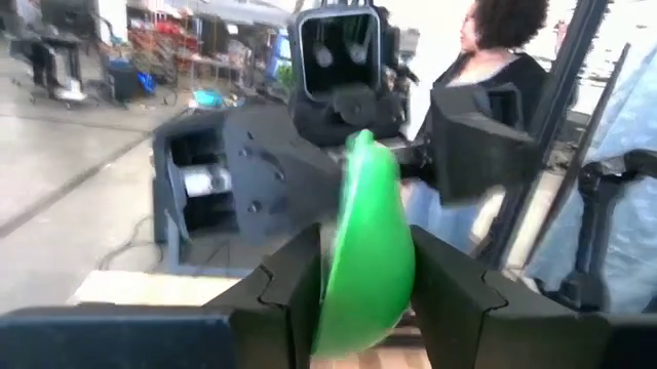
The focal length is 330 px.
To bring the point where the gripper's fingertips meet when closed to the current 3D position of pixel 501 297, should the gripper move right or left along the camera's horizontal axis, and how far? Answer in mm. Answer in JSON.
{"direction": "right", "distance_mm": 22}

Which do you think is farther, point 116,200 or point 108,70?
point 108,70

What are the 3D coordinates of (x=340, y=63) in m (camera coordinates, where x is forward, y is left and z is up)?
(0.183, -0.005, 0.069)

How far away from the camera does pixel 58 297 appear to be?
5.664 ft

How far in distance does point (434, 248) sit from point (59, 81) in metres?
6.291

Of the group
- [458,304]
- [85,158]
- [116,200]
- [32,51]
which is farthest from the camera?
[32,51]

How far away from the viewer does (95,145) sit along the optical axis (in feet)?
12.266

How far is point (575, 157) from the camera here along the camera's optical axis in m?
2.273

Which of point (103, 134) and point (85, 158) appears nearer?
point (85, 158)

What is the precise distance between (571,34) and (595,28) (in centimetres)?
2.9

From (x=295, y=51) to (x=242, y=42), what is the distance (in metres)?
5.093

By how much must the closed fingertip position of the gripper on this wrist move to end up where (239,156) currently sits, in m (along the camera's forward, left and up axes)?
(0.031, 0.048, 0.032)

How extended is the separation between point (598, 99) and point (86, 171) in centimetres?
430.2

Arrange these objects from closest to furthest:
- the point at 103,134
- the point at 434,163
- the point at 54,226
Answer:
the point at 434,163 < the point at 54,226 < the point at 103,134

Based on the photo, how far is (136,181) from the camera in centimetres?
309.6

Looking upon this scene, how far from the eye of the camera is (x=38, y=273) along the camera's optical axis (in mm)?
1864

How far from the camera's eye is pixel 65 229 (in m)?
2.276

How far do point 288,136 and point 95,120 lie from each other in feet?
18.013

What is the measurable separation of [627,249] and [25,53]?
267.34 inches

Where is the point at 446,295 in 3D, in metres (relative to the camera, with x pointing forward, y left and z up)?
(0.074, -0.026, -0.024)

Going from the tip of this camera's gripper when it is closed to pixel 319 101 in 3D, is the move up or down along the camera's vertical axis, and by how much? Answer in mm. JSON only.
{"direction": "up", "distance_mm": 65}

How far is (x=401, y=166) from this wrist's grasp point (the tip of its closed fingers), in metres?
0.082

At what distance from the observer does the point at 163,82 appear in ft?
16.984

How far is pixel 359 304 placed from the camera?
0.267 feet

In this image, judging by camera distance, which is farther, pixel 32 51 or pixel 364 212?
pixel 32 51

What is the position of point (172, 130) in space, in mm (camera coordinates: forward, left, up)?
(157, 75, 27)

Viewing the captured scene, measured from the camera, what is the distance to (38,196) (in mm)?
2594
